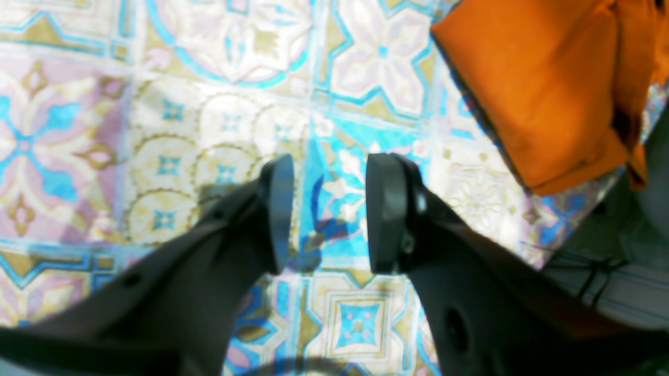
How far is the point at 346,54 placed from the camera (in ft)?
0.575

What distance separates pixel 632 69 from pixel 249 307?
1.087 feet

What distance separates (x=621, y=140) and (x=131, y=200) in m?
0.339

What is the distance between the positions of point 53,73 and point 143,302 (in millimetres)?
147

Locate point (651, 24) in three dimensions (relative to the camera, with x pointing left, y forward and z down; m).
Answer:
(-0.251, 0.222, -0.134)

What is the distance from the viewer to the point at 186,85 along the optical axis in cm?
14.8

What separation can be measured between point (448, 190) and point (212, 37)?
17.7 centimetres

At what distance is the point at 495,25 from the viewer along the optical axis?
7.51 inches

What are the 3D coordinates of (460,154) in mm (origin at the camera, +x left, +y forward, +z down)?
(-89, 208, -26)

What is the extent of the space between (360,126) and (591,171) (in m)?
0.182

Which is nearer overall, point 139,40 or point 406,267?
point 406,267

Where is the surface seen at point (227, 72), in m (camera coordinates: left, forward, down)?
(0.062, 0.154, -0.065)

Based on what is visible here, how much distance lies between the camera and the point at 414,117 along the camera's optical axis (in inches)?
7.62

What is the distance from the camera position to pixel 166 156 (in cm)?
14.8

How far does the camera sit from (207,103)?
0.499 ft

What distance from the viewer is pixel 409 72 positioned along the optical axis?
190 millimetres

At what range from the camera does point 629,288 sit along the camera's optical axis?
0.219 metres

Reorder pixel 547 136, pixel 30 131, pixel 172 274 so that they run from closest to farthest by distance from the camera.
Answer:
pixel 172 274 < pixel 30 131 < pixel 547 136

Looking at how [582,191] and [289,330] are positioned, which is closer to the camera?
[289,330]

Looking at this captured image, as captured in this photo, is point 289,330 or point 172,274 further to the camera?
point 289,330

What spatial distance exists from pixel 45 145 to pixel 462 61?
0.787 ft

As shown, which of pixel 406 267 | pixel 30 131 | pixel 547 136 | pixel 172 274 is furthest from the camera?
pixel 547 136

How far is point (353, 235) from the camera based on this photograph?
0.600 ft
